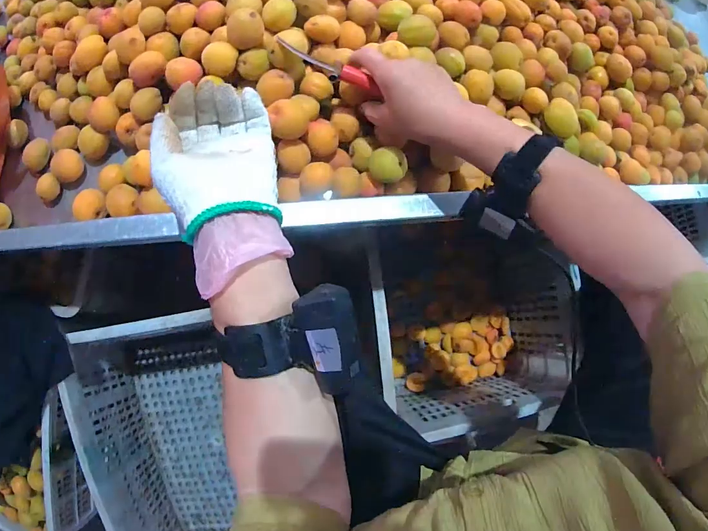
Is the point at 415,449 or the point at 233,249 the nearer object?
the point at 233,249

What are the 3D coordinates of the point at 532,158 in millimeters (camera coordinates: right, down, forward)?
(143, -82, 285)

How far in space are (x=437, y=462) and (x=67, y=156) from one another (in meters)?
0.562

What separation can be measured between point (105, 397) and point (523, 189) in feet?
2.477

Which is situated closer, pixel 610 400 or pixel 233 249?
pixel 233 249

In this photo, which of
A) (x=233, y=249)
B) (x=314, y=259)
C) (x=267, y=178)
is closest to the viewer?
(x=233, y=249)

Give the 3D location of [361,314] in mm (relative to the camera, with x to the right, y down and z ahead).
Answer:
(11, 69, 564)

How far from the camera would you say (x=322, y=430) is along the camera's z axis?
271mm

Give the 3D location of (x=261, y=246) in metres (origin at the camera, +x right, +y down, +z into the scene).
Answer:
(-0.060, -0.012, 0.255)

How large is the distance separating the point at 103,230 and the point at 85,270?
0.236 meters

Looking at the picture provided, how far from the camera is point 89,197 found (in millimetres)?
375

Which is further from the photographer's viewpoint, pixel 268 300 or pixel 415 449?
pixel 415 449

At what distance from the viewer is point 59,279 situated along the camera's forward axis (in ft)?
1.683

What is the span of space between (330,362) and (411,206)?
0.208m

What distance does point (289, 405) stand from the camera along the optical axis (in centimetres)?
25.7

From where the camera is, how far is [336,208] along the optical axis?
0.400 meters

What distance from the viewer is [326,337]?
0.242m

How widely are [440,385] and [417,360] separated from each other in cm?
7.3

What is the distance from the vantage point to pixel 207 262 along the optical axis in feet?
0.807

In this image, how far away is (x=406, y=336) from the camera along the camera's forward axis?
2.702 feet

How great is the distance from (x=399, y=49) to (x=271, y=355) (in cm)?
32.7

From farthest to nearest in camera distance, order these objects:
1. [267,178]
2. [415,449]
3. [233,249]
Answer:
[415,449], [267,178], [233,249]

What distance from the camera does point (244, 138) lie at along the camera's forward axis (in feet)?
0.992
